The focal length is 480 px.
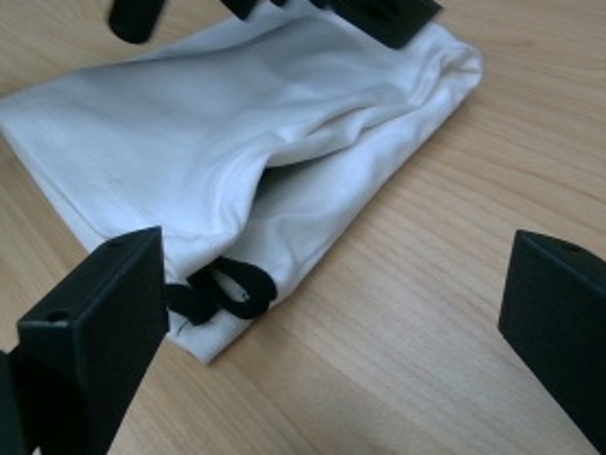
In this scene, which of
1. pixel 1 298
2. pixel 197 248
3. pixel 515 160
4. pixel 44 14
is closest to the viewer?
pixel 197 248

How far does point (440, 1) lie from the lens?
0.31m

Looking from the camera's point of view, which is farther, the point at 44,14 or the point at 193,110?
the point at 44,14

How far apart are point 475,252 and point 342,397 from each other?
2.82 inches

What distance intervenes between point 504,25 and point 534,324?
247 mm

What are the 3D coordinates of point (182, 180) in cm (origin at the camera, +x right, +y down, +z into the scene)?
(-4.7, -1.8, 18.3)

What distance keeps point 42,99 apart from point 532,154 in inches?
9.07

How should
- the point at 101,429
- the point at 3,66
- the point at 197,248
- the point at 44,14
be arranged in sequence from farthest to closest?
the point at 44,14
the point at 3,66
the point at 197,248
the point at 101,429

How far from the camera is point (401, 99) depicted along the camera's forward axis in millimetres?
200

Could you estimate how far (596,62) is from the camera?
9.62 inches

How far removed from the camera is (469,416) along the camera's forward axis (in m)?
0.13

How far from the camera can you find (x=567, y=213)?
0.586ft

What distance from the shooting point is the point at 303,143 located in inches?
6.70

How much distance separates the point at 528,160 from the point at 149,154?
159 mm

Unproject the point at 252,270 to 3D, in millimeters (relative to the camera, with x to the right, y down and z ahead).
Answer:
(-15, 13, 144)

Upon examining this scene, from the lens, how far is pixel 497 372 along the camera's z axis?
14.1cm

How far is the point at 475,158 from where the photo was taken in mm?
204

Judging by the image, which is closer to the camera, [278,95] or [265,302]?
[265,302]

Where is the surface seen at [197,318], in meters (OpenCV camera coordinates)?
(-0.034, 0.029, 0.153)

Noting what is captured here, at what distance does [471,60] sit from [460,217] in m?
0.07

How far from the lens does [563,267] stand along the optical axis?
81 millimetres

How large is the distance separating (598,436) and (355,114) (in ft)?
0.46

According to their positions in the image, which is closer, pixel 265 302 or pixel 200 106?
pixel 265 302
